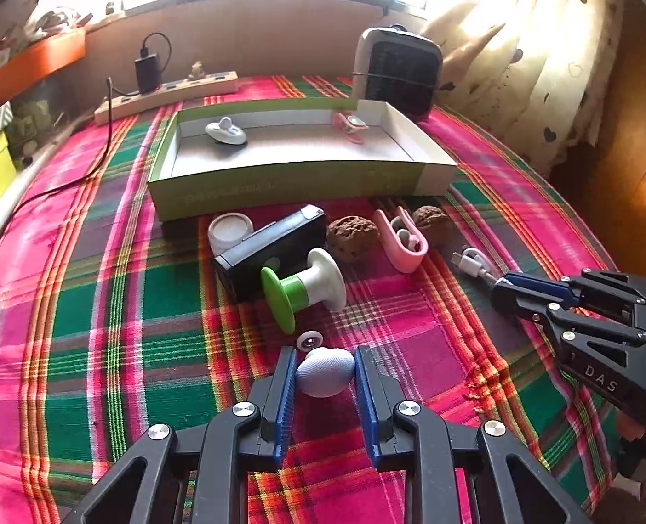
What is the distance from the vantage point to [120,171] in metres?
0.222

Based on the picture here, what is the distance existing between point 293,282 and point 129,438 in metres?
0.112

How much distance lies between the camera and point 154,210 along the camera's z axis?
18.6 cm

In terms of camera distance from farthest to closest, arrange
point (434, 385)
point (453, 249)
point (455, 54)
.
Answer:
1. point (455, 54)
2. point (453, 249)
3. point (434, 385)

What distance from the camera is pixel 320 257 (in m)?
0.132

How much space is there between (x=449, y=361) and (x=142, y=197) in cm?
25.1

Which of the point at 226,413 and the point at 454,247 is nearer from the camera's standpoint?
the point at 226,413

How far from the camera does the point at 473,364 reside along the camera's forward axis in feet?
0.445

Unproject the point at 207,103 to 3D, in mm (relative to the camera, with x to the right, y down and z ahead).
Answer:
(-172, -242, 353)

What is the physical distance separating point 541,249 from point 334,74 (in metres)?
0.560

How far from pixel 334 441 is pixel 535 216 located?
313mm

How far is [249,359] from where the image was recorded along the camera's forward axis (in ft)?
0.415

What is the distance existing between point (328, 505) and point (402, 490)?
33 mm

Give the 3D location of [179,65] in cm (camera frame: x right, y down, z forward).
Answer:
(-30.6, -42.9, 44.2)

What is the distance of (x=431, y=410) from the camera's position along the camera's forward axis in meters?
0.071

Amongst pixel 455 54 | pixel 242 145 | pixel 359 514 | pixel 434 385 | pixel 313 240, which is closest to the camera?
pixel 359 514

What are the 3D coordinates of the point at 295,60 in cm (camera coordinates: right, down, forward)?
(-6.0, -44.6, 50.9)

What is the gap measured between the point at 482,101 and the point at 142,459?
889 mm

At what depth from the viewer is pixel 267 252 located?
0.456 feet

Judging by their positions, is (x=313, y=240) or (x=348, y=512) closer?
(x=348, y=512)

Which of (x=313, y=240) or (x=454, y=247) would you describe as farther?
(x=454, y=247)

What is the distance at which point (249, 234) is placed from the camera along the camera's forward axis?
0.504ft

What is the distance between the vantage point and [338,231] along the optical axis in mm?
157
